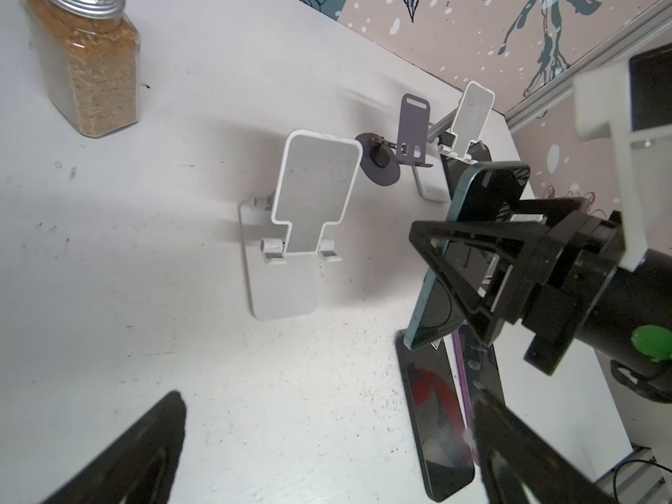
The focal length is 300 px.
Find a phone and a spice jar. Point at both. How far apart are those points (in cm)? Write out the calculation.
Phone: pixel (443, 448), depth ≈ 31.4 cm
Spice jar: pixel (86, 38), depth ≈ 18.3 cm
Offset in the image plane ≈ 42.4 cm
Depth offset = 31.4 - 18.3 = 13.1 cm
Straight-line distance = sqrt(offset in the image plane^2 + depth offset^2) = sqrt(42.4^2 + 13.1^2) = 44.4 cm
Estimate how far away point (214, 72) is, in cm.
33.9
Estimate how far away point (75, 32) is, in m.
0.179
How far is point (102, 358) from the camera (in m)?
0.202
